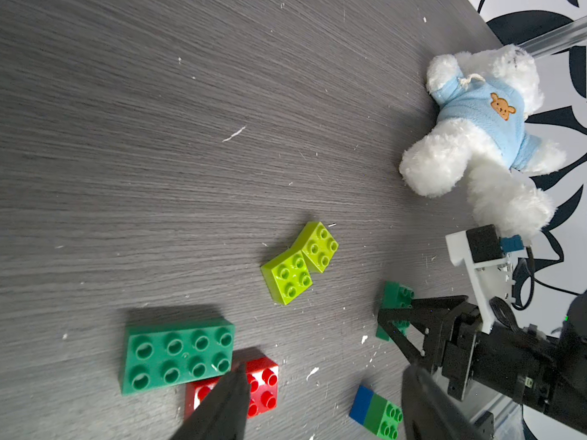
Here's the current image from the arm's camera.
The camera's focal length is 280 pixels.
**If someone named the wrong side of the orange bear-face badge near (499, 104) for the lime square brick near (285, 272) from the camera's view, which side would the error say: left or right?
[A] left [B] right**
B

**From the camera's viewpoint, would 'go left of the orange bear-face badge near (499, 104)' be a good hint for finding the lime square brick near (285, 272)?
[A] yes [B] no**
A

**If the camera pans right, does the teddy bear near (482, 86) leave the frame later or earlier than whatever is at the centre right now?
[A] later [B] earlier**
A

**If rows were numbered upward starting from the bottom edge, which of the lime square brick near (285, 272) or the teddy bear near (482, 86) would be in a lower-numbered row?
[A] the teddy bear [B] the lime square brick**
B

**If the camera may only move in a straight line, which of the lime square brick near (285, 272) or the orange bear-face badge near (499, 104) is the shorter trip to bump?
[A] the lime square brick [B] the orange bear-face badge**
A

